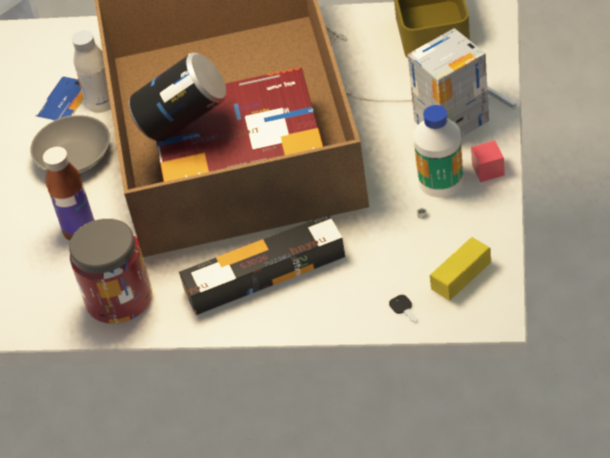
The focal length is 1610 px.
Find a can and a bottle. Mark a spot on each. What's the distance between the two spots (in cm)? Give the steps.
Can: at (177, 97), depth: about 204.4 cm
Bottle: at (66, 192), depth: about 204.6 cm
Offset across the image: about 18.5 cm
Depth offset = 204.6 - 204.4 = 0.2 cm
Straight-line distance = sqrt(offset across the image^2 + depth offset^2) = sqrt(18.5^2 + 0.2^2) = 18.5 cm
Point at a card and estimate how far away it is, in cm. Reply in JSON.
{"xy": [62, 99], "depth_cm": 230.4}
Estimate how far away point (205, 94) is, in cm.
203.6
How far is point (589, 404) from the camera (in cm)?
258.0
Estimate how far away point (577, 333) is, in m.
2.678
